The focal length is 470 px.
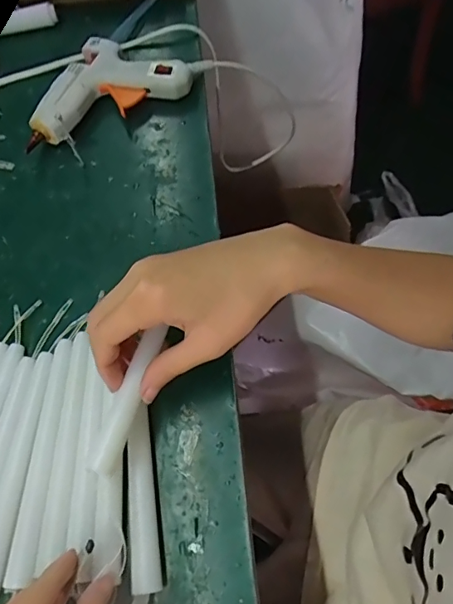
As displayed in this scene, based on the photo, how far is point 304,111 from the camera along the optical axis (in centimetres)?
82.1

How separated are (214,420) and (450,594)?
0.572ft

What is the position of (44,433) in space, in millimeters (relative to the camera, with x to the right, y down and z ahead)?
(-119, 86, 310)

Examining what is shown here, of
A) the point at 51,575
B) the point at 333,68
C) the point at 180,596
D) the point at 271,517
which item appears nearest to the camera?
the point at 51,575

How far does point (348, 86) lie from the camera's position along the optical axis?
0.832 meters

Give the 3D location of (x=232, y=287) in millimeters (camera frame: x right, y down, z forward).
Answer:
(3, -8, 250)

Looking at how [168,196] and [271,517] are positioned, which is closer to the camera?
[168,196]

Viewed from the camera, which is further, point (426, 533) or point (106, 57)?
point (106, 57)

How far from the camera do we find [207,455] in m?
0.301

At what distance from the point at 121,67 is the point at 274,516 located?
497 mm

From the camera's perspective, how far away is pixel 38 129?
1.282 feet

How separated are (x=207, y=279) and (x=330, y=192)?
710 mm

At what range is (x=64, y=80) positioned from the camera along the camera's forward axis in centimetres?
40.0

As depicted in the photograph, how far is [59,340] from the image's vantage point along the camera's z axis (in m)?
0.331

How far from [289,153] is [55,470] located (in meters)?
0.853

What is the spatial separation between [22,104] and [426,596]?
50.8cm

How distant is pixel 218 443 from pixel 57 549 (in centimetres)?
11.1

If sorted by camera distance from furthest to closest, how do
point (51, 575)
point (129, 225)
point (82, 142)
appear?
point (82, 142)
point (129, 225)
point (51, 575)

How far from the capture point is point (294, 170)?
106.5cm

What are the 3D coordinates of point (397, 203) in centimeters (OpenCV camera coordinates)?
(36.3, -20.8, 100.4)

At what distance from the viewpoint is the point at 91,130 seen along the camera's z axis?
41.2cm

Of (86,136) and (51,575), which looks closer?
(51,575)

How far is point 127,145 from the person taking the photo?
1.329 feet
